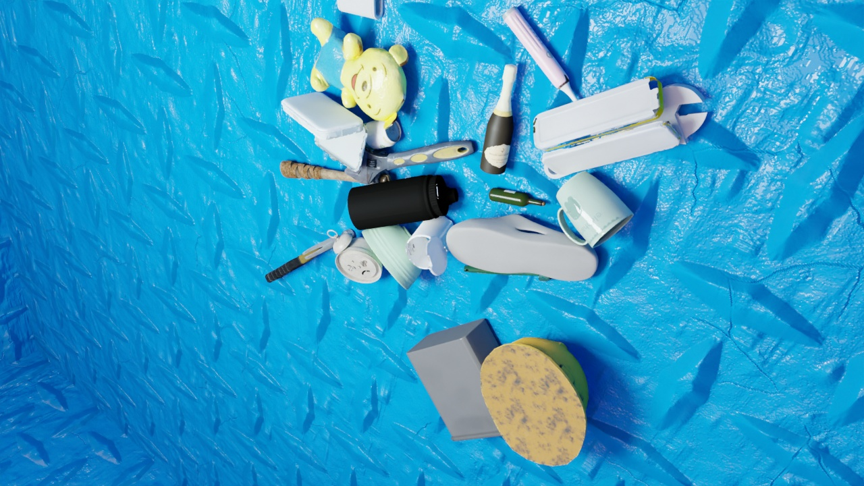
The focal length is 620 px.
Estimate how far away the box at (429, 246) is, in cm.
116.6
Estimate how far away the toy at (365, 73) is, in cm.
114.2
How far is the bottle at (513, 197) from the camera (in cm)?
109.1
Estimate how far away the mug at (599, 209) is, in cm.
99.5
